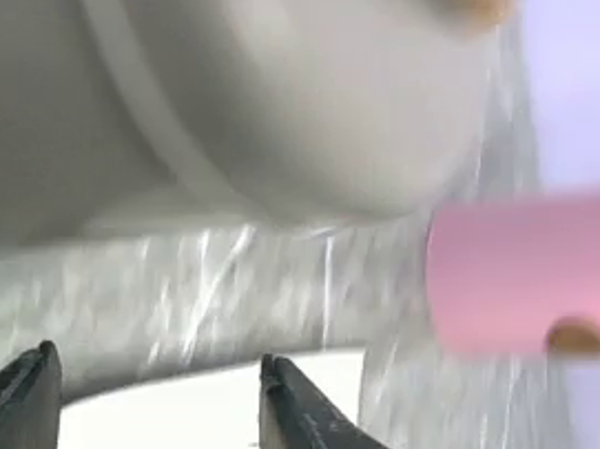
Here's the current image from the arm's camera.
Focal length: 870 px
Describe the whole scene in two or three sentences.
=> A blurry close-up shows a large, rounded grey object at the top and a pink object at the right, over a grey, streaky surface. A flat white item lies at the bottom, with two dark gripper fingertips at the lower edge. A pale lavender area is visible along the right side.
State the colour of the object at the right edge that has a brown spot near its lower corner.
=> Pink
Along the viewing direction, how far away is the point near x=43, y=23 (centimeters)? No need to be exact.
=> Close to 13 cm.
Need depth of the spot at x=180, y=277 from the camera. [centimeters] No need to be exact.
=> Estimated at 35 cm.
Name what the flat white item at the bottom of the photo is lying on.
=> A grey, streaky surface
How far apart, point to point, are the spot at x=136, y=136 and the spot at x=501, y=217 (centimeters)? No need to be exact.
=> 45 cm
